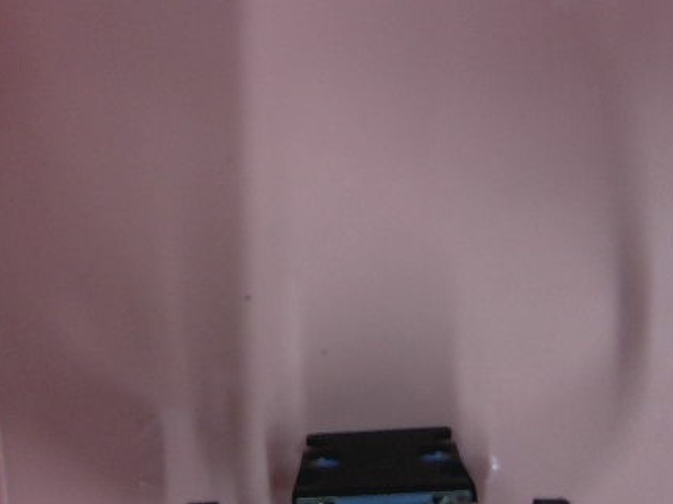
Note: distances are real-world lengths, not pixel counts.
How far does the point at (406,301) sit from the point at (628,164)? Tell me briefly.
Around 5.3 centimeters.
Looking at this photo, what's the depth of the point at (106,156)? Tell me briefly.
Close to 14.9 centimeters.
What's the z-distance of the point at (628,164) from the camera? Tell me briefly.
14.8 centimeters, roughly.
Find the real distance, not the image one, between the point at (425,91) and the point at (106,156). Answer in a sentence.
I'd say 6.6 centimeters.
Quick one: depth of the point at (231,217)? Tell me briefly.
Looks like 15.2 centimeters.
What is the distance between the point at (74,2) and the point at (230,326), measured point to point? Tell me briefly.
Best guess: 7.3 centimeters.
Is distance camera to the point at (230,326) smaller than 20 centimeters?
Yes
